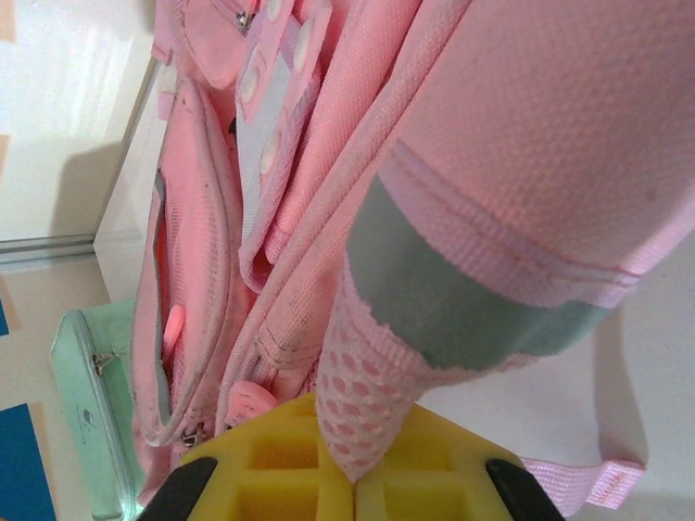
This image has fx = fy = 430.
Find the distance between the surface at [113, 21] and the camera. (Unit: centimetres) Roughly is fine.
around 42 cm
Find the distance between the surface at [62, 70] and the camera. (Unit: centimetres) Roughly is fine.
around 45 cm
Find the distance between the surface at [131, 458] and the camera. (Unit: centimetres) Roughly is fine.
around 46 cm
